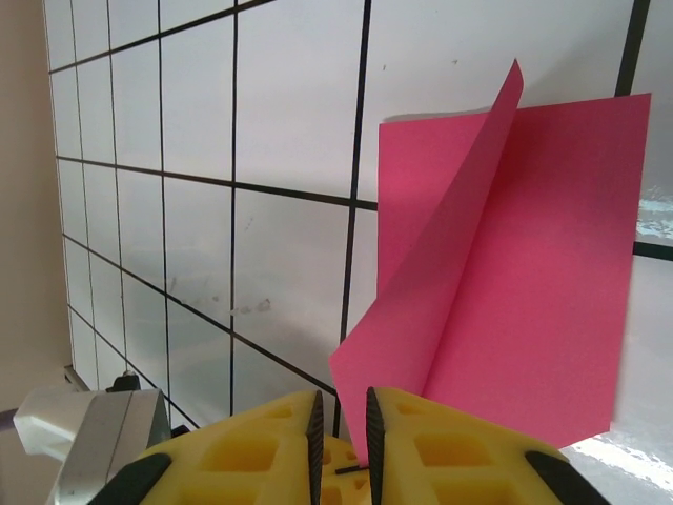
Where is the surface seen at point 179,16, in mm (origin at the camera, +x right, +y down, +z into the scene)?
(-108, -166, 283)

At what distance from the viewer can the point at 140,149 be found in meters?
0.353

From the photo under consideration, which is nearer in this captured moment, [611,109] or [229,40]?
[611,109]

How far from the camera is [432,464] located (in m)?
0.071

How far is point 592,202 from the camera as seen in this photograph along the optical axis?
0.127m

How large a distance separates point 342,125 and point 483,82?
6.8 centimetres

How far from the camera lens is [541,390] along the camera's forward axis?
0.476 feet

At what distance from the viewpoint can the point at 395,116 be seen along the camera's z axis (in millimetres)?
173

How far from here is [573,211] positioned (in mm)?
131

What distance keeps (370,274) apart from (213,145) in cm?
14.8

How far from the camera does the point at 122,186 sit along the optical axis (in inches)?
15.38

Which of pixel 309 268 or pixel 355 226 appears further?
pixel 309 268

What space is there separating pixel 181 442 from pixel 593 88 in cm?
14.2

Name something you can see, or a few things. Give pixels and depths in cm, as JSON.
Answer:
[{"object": "paper", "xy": [526, 262], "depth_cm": 14.3}]

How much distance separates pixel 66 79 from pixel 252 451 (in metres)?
0.549

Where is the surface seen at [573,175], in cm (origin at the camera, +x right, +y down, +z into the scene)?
(7.5, -2.6, 13.0)

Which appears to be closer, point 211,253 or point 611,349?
point 611,349

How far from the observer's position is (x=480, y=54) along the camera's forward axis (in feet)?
0.478
